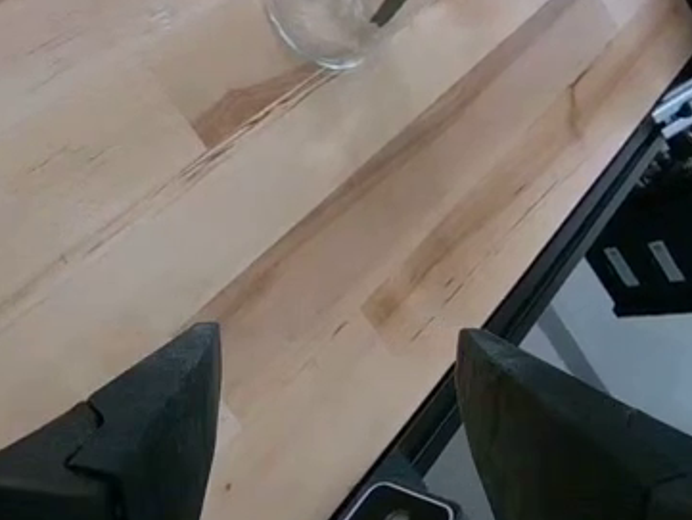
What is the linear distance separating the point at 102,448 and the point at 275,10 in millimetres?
231

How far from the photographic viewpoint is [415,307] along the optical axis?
0.276m

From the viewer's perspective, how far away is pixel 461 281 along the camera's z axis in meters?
0.293

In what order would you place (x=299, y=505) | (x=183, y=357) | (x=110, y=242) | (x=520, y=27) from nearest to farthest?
(x=183, y=357) → (x=110, y=242) → (x=299, y=505) → (x=520, y=27)

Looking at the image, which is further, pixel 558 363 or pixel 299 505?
pixel 558 363

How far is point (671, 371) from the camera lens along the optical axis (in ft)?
6.132

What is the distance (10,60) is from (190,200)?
7.6 centimetres

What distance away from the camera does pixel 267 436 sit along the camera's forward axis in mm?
229

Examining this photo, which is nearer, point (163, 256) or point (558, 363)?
point (163, 256)

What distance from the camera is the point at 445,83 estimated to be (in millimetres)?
306

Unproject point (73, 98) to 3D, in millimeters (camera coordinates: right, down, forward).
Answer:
(-94, -56, 206)

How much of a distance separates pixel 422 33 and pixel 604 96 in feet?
0.451

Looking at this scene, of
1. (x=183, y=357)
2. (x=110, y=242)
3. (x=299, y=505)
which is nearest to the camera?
(x=183, y=357)

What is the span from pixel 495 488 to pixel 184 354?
50 millimetres

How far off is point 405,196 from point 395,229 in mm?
17

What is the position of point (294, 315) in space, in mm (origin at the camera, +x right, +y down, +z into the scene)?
(-21, 22, 242)

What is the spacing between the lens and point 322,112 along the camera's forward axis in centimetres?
26.4

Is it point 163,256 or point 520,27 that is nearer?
point 163,256

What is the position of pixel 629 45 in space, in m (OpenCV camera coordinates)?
(0.176, -0.134, 0.400)

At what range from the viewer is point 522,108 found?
334 mm

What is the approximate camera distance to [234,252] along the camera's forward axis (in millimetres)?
232

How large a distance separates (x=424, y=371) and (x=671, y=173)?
378 millimetres

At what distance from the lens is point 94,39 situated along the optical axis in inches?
8.40
